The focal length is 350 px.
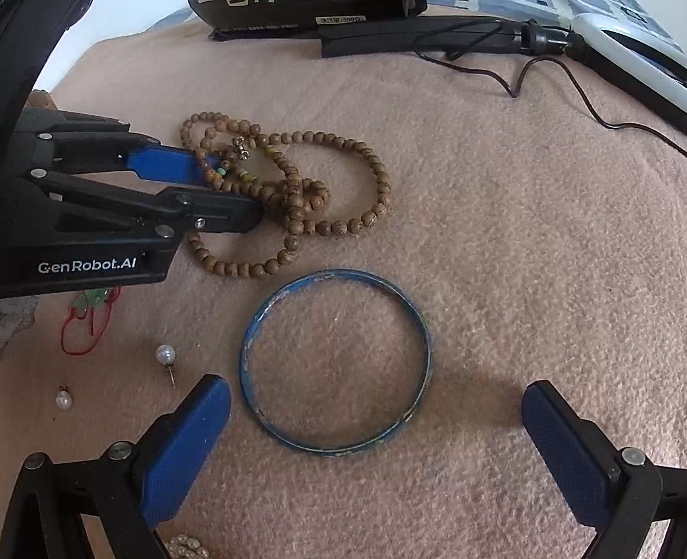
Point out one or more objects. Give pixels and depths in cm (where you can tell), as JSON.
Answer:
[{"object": "thin blue bangle", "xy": [336, 362]}, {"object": "fuzzy pink blanket", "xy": [542, 278], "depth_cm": 12.7}]

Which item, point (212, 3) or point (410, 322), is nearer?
point (410, 322)

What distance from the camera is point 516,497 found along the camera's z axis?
0.294 feet

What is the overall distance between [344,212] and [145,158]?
0.105 metres

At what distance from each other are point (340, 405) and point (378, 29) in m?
0.254

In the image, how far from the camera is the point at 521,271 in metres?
0.130

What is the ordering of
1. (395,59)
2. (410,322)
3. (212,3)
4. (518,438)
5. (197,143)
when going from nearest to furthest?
(518,438), (410,322), (197,143), (395,59), (212,3)

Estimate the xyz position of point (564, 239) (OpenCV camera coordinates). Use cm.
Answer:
(9.8, -1.8, 13.5)

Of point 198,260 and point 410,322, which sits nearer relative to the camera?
point 410,322

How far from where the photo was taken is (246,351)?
128 mm

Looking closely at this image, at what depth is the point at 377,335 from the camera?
126 millimetres

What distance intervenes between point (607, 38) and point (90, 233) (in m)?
0.374

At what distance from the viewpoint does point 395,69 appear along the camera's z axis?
0.218m

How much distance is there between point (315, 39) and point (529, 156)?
0.217m

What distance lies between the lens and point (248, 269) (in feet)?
0.480

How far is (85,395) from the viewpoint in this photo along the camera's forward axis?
128 mm

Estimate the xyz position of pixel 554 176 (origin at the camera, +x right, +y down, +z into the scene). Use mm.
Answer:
(108, -53, 153)

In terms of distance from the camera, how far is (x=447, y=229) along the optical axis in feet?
0.476
